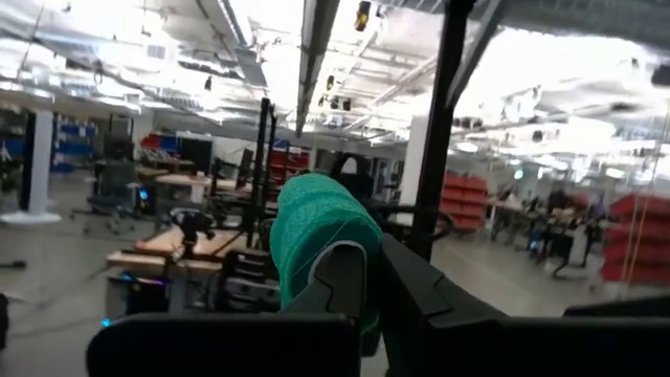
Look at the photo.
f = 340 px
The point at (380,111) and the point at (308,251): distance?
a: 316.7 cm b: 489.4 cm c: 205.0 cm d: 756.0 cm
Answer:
b: 489.4 cm
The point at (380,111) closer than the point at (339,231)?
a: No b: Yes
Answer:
a: No
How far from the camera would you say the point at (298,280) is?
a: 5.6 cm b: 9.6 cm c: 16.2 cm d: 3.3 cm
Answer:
b: 9.6 cm
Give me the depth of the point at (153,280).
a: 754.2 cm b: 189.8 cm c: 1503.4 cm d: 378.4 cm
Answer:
b: 189.8 cm
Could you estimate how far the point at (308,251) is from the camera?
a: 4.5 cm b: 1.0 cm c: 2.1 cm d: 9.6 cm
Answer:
d: 9.6 cm
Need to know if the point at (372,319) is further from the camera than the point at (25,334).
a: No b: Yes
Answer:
a: No
